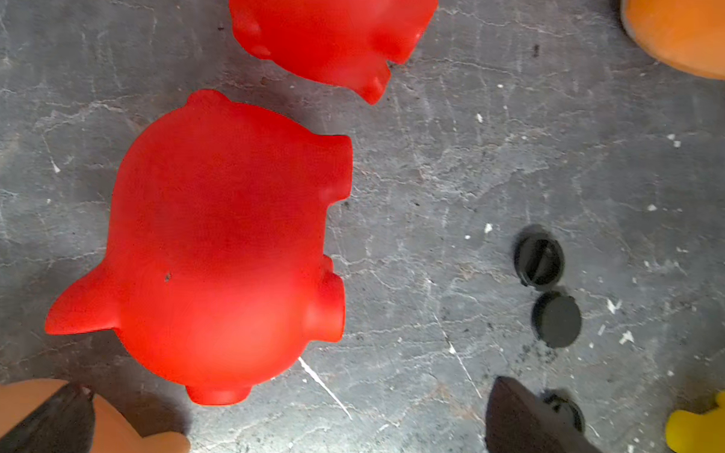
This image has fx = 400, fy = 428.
So is the spot at pixel (131, 200) further from the camera than 10 inches, would you say?
1. Yes
2. No
2. No
Give me the depth of the spot at pixel (654, 317).
1. 23.0 inches
2. 13.6 inches
2. 13.6 inches
Determine whether the spot at pixel (526, 130) is located at a distance greater than 20 inches from the camera.
1. No
2. Yes
1. No
